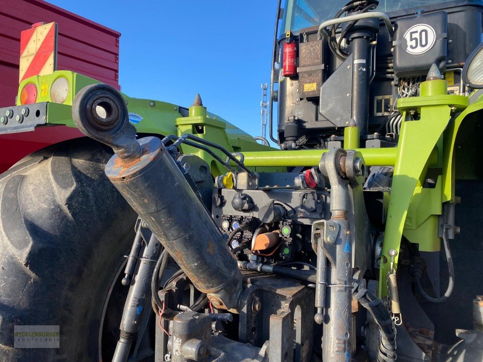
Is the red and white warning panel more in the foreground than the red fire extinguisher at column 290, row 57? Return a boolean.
True

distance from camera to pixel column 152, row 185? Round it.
7 feet.

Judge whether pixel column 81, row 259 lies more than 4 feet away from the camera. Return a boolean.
True

